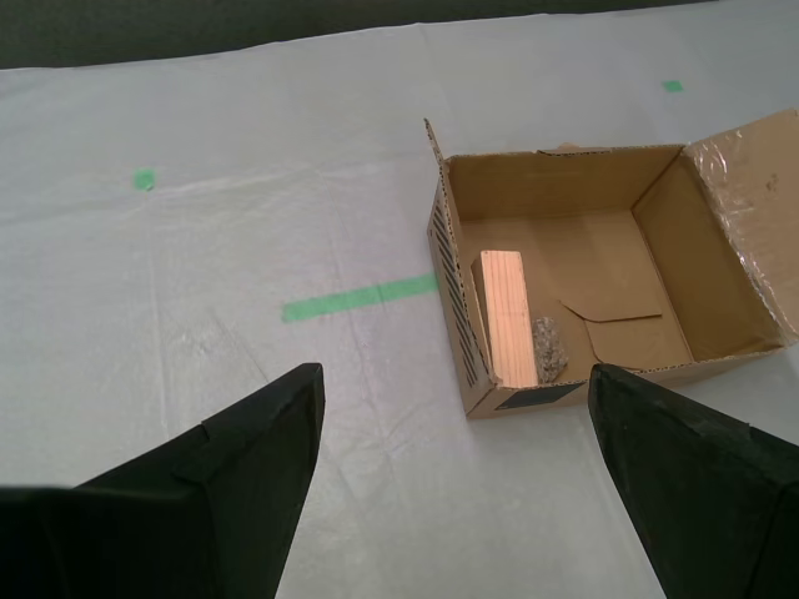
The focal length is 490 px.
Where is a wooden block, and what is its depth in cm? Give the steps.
Pixel: (497, 271)
Edge pixels: (494, 250), (516, 387)
Apparent size = sqrt((516 - 494)^2 + (387 - 250)^2) = 139 px
Actual size: about 11.7 cm
Distance from the camera = focal length * actual size / apparent size = 490 * 11.7 / 139 = 41.2 cm
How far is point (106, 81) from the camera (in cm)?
54.5
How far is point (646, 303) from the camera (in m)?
0.489
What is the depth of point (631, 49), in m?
0.661
